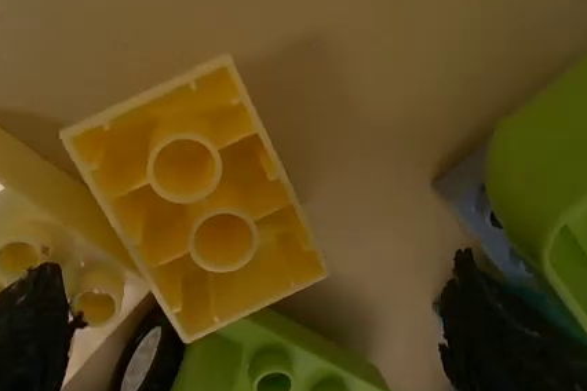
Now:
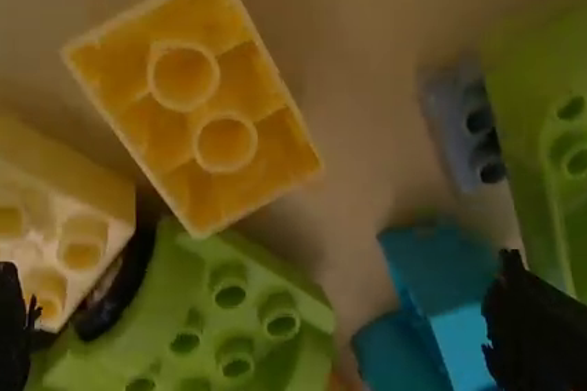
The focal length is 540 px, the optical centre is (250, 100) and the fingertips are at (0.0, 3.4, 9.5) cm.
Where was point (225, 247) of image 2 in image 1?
[261, 330]
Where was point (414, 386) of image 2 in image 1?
out of view
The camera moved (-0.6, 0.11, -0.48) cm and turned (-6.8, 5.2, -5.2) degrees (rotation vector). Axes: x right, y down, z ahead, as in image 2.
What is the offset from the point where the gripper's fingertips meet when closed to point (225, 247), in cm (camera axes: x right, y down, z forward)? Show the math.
Match in image 1: (261, 330)
Lens distortion: small
Corrected for the turn = (261, 330) rotated by (6.8, -5.2, 5.2) degrees = (195, 256)
Parallax in x = 195 - 225 = -30 px
Pixels from centre = 195 - 250 = -55 px
Depth = (focal length × move right - pixels from centre × move ahead) / parallax = (540 × (-0.6) - (-55) × (-0.48)) / (-30) = (-324 - 26.4) / (-30) = -350.4 / (-30) = 11.7 cm
Right of the camera = (x - centre x) × depth / focal length = (225 - 250) × 11.7 / 540 = -0.5 cm
Down from the camera = (y - centre y) × depth / focal length = (247 - 100) × 11.7 / 540 = 3.2 cm
From the fingertips = (right, down, depth) - fingertips = (-0.5, 3.2, 11.7) - (0.0, 3.4, 9.5) = (-0.5, -0.2, 2.2) cm
Between the fingers? no
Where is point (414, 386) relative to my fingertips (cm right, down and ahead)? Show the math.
Match in image 1: out of view, so can't triangulate
Depth ≈ 14.8 cm
Right of the camera = (x - centre x) × depth / focal length = (414 - 250) × 14.8 / 540 = 4.5 cm
Down from the camera = (y - centre y) × depth / focal length = (386 - 100) × 14.8 / 540 = 7.8 cm
From the fingertips = (right, down, depth) - fingertips = (4.5, 7.8, 14.8) - (0.0, 3.4, 9.5) = (4.5, 4.4, 5.3) cm
Between the fingers? no
